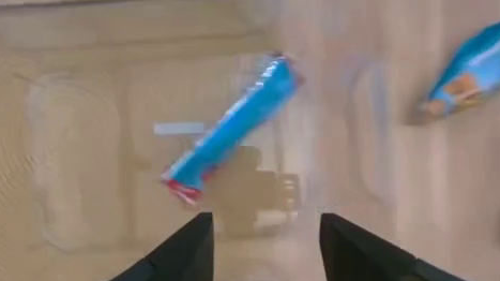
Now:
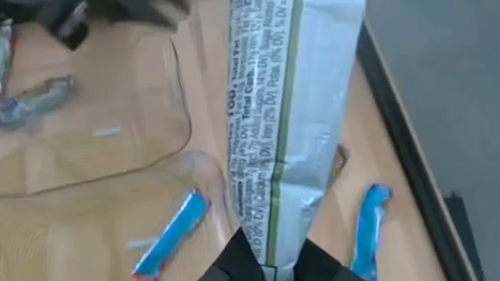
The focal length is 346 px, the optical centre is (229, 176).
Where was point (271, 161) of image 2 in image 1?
moved
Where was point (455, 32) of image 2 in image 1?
out of view
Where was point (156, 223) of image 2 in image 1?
[208, 101]
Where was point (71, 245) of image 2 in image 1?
[67, 113]
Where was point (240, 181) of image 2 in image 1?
moved
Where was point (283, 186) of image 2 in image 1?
moved
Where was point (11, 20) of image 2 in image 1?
out of view
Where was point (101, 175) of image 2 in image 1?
[121, 1]
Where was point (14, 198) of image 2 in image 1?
out of view
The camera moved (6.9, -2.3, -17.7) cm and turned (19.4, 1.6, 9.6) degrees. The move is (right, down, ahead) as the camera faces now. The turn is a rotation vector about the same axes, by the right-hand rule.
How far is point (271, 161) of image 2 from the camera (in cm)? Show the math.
Match in image 1: it moved, so can't triangulate
Depth by eye ~ 7.9 cm
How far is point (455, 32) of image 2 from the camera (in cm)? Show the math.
Match in image 1: out of view, so can't triangulate
Depth by eye ~ 160.5 cm
